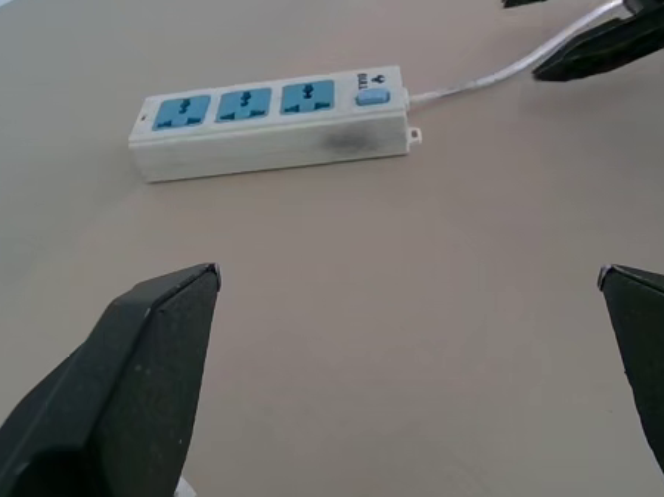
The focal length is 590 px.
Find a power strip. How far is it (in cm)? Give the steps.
Location: (267, 123)
Endpoints: (129, 141), (408, 109)
Apparent span = sqrt((408 - 129)^2 + (141 - 109)^2) = 281 px
Real span ≈ 17.2 cm
Depth = focal length * real span / apparent span = 590 * 17.2 / 281 = 36.1 cm
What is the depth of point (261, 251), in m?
0.32
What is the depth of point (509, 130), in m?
0.36
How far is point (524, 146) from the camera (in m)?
0.35
